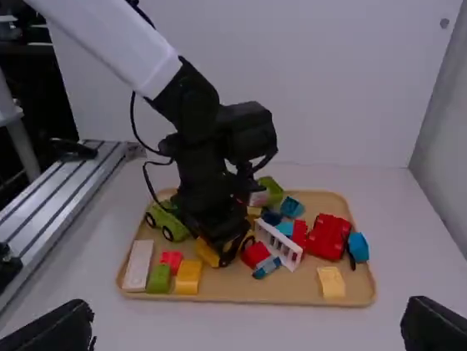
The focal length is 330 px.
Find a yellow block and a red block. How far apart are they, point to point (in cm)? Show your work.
Yellow block: at (332, 282), depth ≈ 46.8 cm
Red block: at (256, 254), depth ≈ 50.0 cm
Gap in the image plane ≈ 11.3 cm
Depth gap = 50.0 - 46.8 = 3.2 cm
Distance = √(gap in the image plane² + depth gap²) = √(11.3² + 3.2²) = 11.7 cm
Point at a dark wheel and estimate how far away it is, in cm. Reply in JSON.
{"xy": [167, 233], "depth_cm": 55.4}
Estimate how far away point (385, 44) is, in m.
0.624
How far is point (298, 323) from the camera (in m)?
0.436
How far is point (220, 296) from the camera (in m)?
0.466
